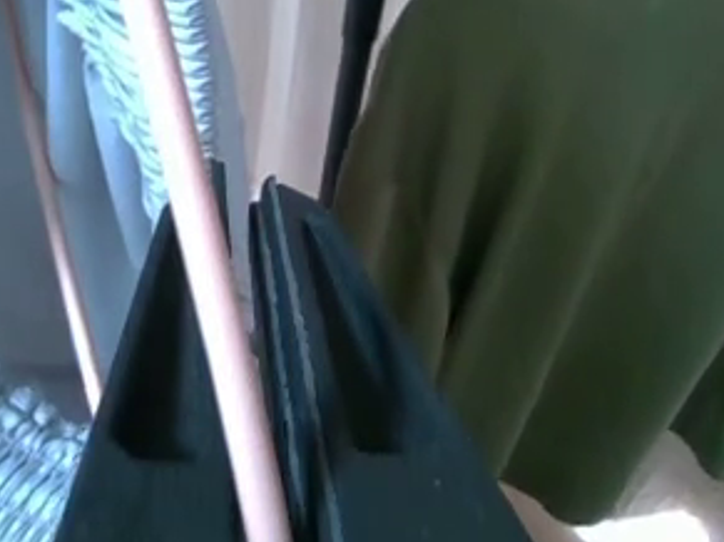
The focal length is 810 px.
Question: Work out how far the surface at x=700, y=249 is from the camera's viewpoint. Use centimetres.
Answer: 49.7 centimetres

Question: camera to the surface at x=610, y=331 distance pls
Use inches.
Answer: 22.0 inches

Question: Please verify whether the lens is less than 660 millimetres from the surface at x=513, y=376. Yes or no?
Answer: Yes

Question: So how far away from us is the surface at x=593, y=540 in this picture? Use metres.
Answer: 1.068 metres

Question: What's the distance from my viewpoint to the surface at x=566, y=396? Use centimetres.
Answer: 62.1 centimetres

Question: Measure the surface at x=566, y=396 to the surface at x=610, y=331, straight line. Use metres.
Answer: 0.080 metres

